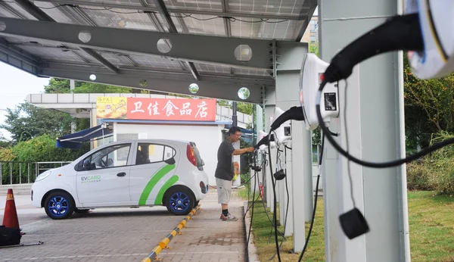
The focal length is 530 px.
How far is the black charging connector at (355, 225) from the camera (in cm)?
186.7
